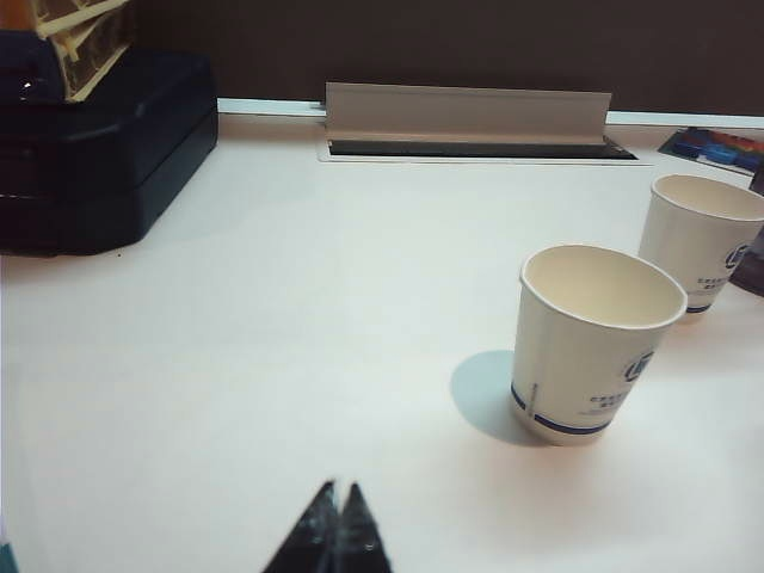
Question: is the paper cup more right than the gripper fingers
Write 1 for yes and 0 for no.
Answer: 1

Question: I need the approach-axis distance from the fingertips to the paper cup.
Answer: 13.0cm

